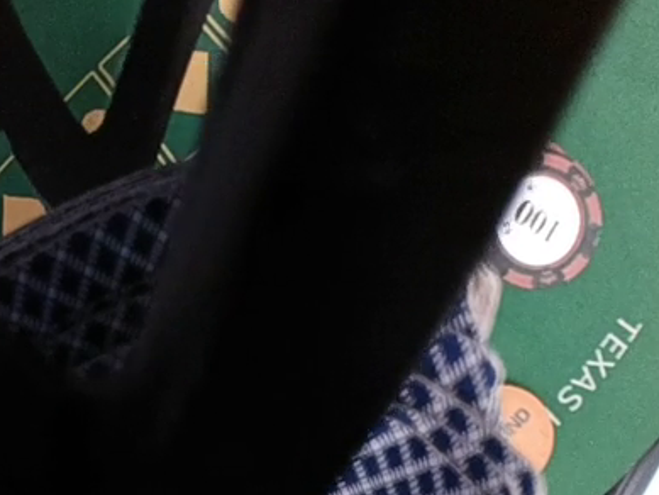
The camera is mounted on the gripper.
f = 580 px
From the camera, how far is the point at (641, 356), in cm? Leave out the unit. Answer: 20.3
How far apart, point to point, are the point at (641, 356) and the point at (512, 414), in cm? Leave out the unit. Answer: 5.7
Is the point at (627, 460) at a shallower depth than the point at (539, 214)? Answer: No.
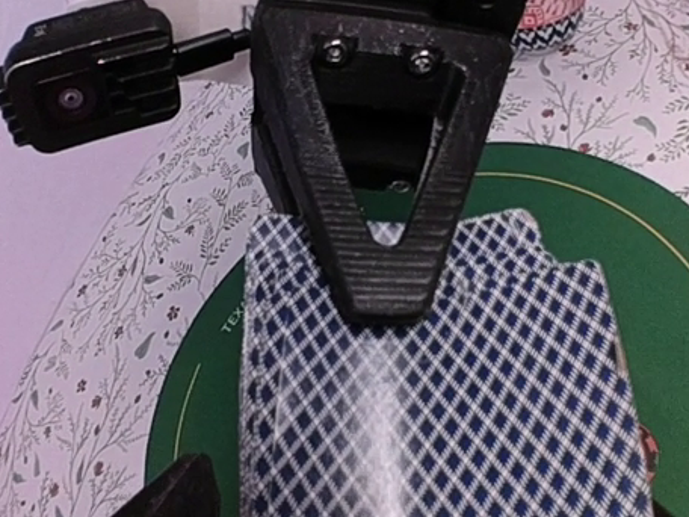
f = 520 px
From the camera, how far is the point at (481, 174), in cm? Leave out the unit. Answer: 41.4
How far apart, point to point, are the point at (422, 300) and the point at (481, 174), in cm? Leave out the unit. Answer: 34.4
Is the point at (2, 499) at a shallower depth than the point at (327, 407)? Answer: No.
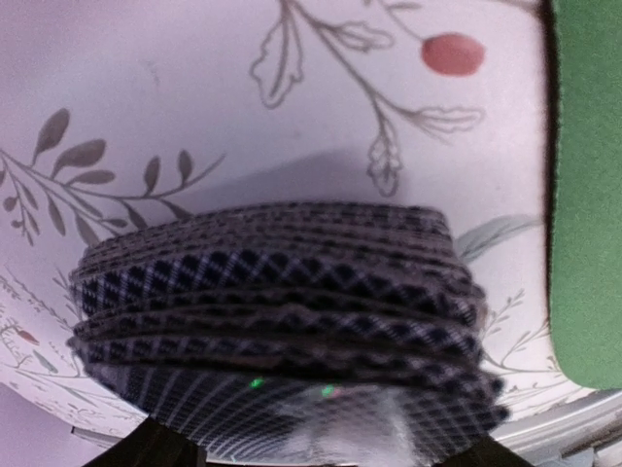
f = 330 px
From the camera, how far is the point at (541, 342), in cm? Leave out the unit. Answer: 7.8
How far apart, point to point, are the point at (49, 344) and the point at (50, 425), in cm? Leave out the unit. Answer: 29.2
Is the point at (50, 425) at a shallower depth than the point at (460, 228)? Answer: No.
